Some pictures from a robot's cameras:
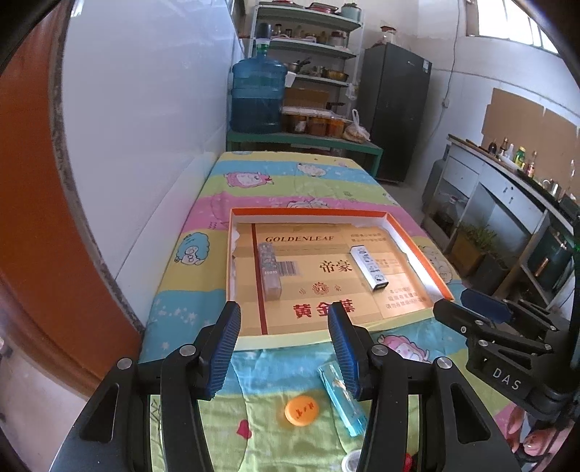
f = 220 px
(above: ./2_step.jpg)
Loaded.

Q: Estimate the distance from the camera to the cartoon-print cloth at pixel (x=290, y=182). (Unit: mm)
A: The z-distance from the camera to the cartoon-print cloth at pixel (x=290, y=182) is 547 millimetres.
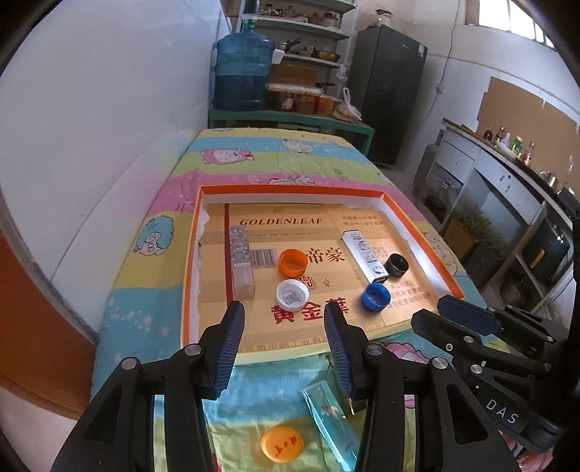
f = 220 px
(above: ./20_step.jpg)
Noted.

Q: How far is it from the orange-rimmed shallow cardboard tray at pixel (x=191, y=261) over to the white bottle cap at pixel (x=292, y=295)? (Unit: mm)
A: The distance separating the orange-rimmed shallow cardboard tray at pixel (x=191, y=261) and the white bottle cap at pixel (x=292, y=295) is roughly 102 millimetres.
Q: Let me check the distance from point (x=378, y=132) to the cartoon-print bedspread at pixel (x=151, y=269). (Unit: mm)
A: Point (x=378, y=132) and the cartoon-print bedspread at pixel (x=151, y=269) sit about 2248 millimetres from each other.
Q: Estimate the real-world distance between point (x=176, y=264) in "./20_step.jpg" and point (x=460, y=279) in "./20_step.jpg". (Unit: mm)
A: The distance from point (x=176, y=264) in "./20_step.jpg" to point (x=460, y=279) in "./20_step.jpg" is 400 millimetres.
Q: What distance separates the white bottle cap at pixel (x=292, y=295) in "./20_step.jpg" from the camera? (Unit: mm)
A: Along the camera's viewing axis, the white bottle cap at pixel (x=292, y=295) in "./20_step.jpg" is 209 millimetres out.
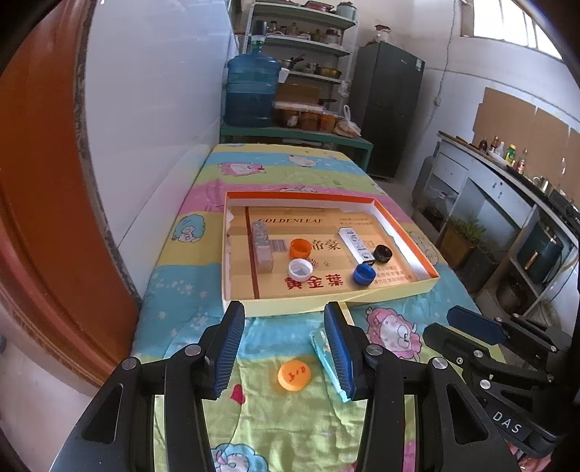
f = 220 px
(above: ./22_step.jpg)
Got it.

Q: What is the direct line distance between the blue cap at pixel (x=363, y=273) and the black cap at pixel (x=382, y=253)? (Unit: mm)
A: The black cap at pixel (x=382, y=253) lies at a distance from the blue cap at pixel (x=363, y=273) of about 59 millimetres.
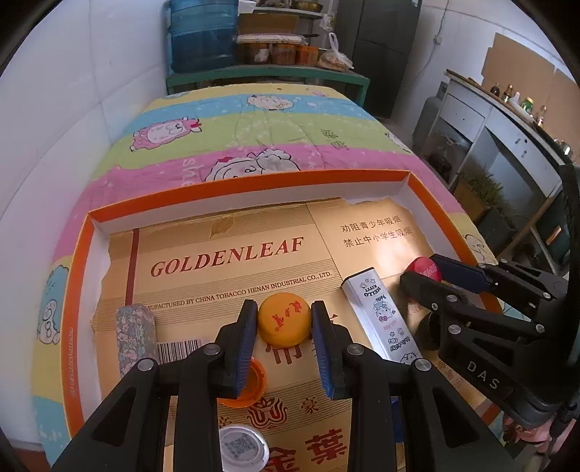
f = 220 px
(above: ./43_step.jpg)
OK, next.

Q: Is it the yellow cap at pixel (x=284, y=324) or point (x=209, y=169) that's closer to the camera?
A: In this photo, of the yellow cap at pixel (x=284, y=324) and point (x=209, y=169), the one closer to the camera is the yellow cap at pixel (x=284, y=324).
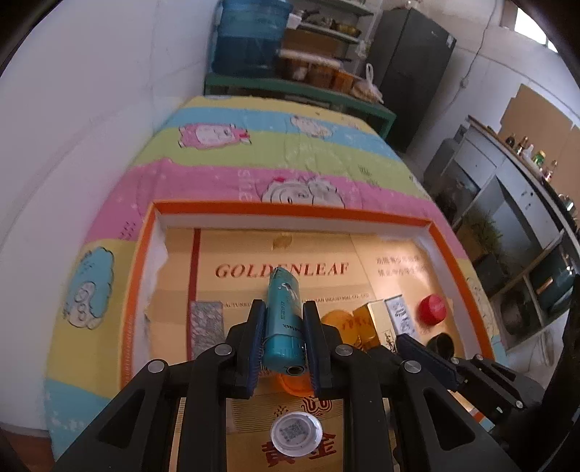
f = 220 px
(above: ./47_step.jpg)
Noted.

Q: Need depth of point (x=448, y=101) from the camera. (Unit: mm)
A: The distance from the camera to point (x=448, y=101) is 1333 millimetres.
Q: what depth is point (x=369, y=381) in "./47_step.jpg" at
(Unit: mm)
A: Judging by eye, point (x=369, y=381) in "./47_step.jpg" is 61 millimetres from the camera.
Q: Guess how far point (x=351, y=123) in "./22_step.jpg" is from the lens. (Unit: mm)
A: The distance from the camera to point (x=351, y=123) in "./22_step.jpg" comes out to 1057 millimetres.
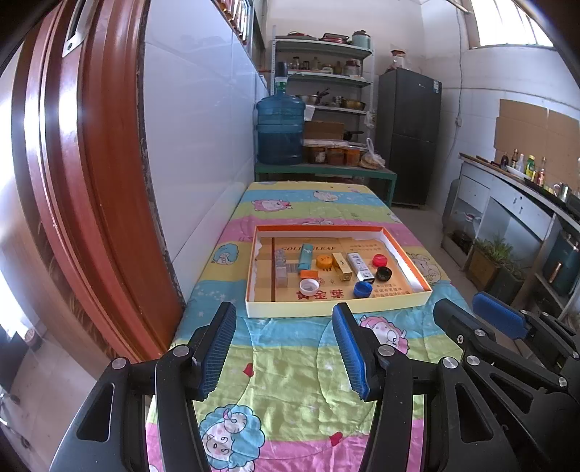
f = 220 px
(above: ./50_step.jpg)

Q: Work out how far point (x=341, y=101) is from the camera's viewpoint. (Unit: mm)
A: Looking through the camera, point (x=341, y=101) is about 1873 millimetres away.
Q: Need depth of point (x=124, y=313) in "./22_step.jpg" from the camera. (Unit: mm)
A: Point (x=124, y=313) in "./22_step.jpg" appears at a camera distance of 182 millimetres.
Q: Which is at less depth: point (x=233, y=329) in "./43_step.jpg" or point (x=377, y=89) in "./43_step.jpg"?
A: From the camera's viewpoint, the closer of point (x=233, y=329) in "./43_step.jpg" and point (x=377, y=89) in "./43_step.jpg" is point (x=233, y=329) in "./43_step.jpg".
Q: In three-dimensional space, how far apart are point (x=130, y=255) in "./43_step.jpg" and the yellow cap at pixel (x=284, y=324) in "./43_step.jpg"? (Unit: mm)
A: The actual distance between point (x=130, y=255) in "./43_step.jpg" and the yellow cap at pixel (x=284, y=324) in "./43_step.jpg" is close to 129 millimetres.
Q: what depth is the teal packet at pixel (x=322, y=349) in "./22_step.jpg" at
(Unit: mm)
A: From the lens, the teal packet at pixel (x=322, y=349) in "./22_step.jpg" is about 204 millimetres away.
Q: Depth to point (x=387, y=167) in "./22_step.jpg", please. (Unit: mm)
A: The distance from the camera to point (x=387, y=167) in "./22_step.jpg" is 2132 millimetres.
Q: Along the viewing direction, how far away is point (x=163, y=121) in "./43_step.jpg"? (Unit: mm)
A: The estimated depth of point (x=163, y=121) in "./43_step.jpg" from the camera is 300 millimetres.
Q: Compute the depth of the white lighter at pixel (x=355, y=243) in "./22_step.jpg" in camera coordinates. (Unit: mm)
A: The estimated depth of the white lighter at pixel (x=355, y=243) in "./22_step.jpg" from the camera is 334 millimetres.
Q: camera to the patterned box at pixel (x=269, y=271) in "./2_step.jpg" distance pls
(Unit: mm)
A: Along the camera's viewing axis, the patterned box at pixel (x=269, y=271) in "./2_step.jpg" is 271 millimetres out.
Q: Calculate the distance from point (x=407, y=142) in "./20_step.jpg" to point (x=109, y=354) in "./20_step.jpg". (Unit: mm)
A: In the real scene, point (x=407, y=142) in "./20_step.jpg" and point (x=109, y=354) in "./20_step.jpg" are separated by 2647 millimetres, point to point.
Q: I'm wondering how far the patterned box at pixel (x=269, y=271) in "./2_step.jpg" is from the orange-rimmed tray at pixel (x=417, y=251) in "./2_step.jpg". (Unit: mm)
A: A straight line from the orange-rimmed tray at pixel (x=417, y=251) in "./2_step.jpg" to the patterned box at pixel (x=269, y=271) in "./2_step.jpg" would be 249 millimetres long.
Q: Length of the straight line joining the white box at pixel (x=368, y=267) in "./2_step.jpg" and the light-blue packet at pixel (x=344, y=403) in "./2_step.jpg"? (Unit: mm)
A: Taking depth into account, the white box at pixel (x=368, y=267) in "./2_step.jpg" and the light-blue packet at pixel (x=344, y=403) in "./2_step.jpg" are 192 millimetres apart.
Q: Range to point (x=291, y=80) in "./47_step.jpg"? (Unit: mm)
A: Point (x=291, y=80) in "./47_step.jpg" appears at a camera distance of 713 millimetres.
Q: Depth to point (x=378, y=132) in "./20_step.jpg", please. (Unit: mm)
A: The image puts point (x=378, y=132) in "./20_step.jpg" at a depth of 1836 millimetres.
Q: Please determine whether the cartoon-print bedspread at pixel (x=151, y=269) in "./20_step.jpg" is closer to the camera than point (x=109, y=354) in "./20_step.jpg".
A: No
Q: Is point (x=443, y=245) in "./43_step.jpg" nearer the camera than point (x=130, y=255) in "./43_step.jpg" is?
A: No
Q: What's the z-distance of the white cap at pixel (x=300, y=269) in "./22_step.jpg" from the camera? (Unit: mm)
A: Measured from the camera, the white cap at pixel (x=300, y=269) in "./22_step.jpg" is 293 millimetres away.
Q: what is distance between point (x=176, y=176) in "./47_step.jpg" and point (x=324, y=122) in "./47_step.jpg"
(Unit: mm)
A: A straight line from point (x=176, y=176) in "./47_step.jpg" to point (x=324, y=122) in "./47_step.jpg" would be 371 millimetres long.
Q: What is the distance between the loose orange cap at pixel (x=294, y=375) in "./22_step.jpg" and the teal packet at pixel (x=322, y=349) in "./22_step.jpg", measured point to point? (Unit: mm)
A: The real-world distance between the loose orange cap at pixel (x=294, y=375) in "./22_step.jpg" and the teal packet at pixel (x=322, y=349) in "./22_step.jpg" is approximately 40 millimetres.
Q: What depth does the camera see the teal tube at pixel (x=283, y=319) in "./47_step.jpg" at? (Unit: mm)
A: Along the camera's viewing axis, the teal tube at pixel (x=283, y=319) in "./47_step.jpg" is 110 millimetres out.
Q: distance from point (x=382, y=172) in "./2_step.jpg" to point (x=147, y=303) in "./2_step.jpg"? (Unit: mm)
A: Measured in 3D, the distance from point (x=382, y=172) in "./2_step.jpg" to point (x=147, y=303) in "./2_step.jpg" is 2356 millimetres.
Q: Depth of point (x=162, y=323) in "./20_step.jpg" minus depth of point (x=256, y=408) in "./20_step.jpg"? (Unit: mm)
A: Compared with point (x=256, y=408) in "./20_step.jpg", point (x=162, y=323) in "./20_step.jpg" is farther from the lens by 37 millimetres.
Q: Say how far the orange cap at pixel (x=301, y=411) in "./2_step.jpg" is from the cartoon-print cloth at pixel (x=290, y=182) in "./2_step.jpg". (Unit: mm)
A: The distance from the orange cap at pixel (x=301, y=411) in "./2_step.jpg" to the cartoon-print cloth at pixel (x=290, y=182) in "./2_step.jpg" is 496 millimetres.
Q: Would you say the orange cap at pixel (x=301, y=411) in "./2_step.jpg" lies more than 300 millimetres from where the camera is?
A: No
